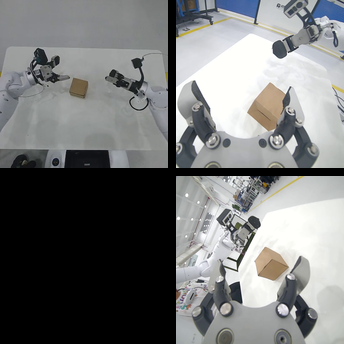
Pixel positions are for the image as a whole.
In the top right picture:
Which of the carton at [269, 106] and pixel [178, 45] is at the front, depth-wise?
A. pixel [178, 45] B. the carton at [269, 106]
B
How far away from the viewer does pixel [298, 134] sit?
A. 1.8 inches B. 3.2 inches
B
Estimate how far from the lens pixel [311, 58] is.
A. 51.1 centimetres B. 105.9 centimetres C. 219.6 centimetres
C
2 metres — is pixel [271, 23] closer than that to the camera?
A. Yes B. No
B
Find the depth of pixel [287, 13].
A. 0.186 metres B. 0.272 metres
B
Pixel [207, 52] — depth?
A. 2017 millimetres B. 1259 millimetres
B
